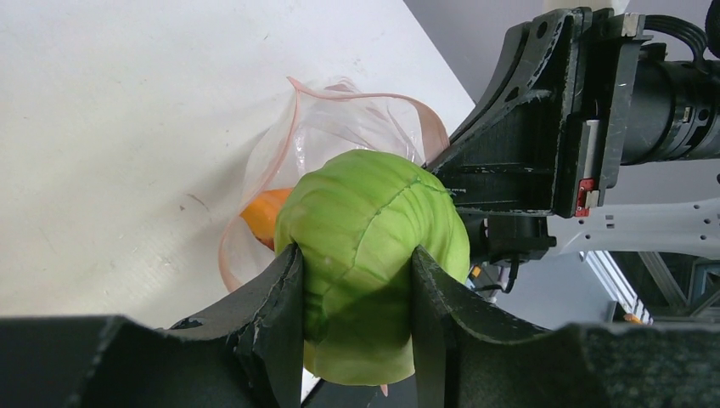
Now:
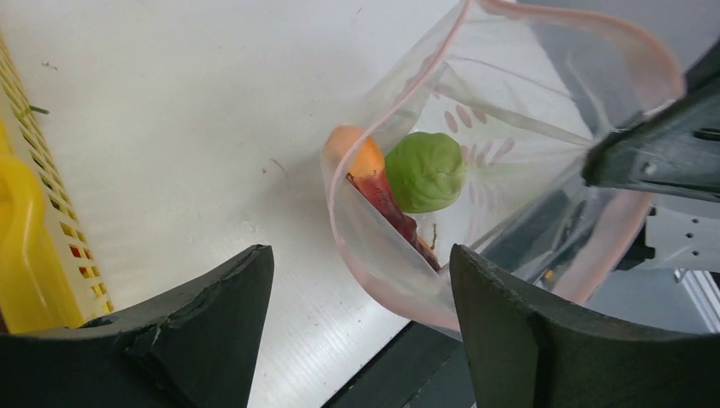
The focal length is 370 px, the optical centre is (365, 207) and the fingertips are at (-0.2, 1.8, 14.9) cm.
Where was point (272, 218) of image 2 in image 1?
[196, 256]
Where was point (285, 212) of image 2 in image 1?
[211, 248]
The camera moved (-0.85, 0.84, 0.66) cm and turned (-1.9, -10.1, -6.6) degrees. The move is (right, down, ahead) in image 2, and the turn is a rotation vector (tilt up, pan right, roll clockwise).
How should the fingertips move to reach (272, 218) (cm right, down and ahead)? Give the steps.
In image 1: (196, 256)
Lens distortion: small
With the camera's turn undone = (196, 256) rotated by (1.9, 10.1, 6.6) degrees = (266, 226)
Parallax in y = 226 − 218 = 8 px, too small to triangulate
Estimated depth ≈ 38.3 cm
Right of the camera = (x − centre x) × depth ÷ focal length = (272 − 365) × 38.3 ÷ 370 = -9.6 cm
Down from the camera = (y − centre y) × depth ÷ focal length = (218 − 207) × 38.3 ÷ 370 = 1.1 cm
From the fingertips = (right, down, depth) − fingertips = (-9.6, 1.1, 38.3) − (-0.2, 1.8, 14.9) = (-9.4, -0.7, 23.4) cm
Between the fingers? no
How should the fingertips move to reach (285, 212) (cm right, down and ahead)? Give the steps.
In image 1: (211, 248)
Lens distortion: small
With the camera's turn undone = (211, 248) rotated by (1.9, 10.1, 6.6) degrees = (280, 220)
Parallax in y = 220 − 212 = 8 px, too small to triangulate
Estimated depth ≈ 38.9 cm
Right of the camera = (x − centre x) × depth ÷ focal length = (285 − 365) × 38.9 ÷ 370 = -8.4 cm
Down from the camera = (y − centre y) × depth ÷ focal length = (212 − 207) × 38.9 ÷ 370 = 0.5 cm
From the fingertips = (right, down, depth) − fingertips = (-8.4, 0.5, 38.9) − (-0.2, 1.8, 14.9) = (-8.2, -1.3, 24.0) cm
Between the fingers? no
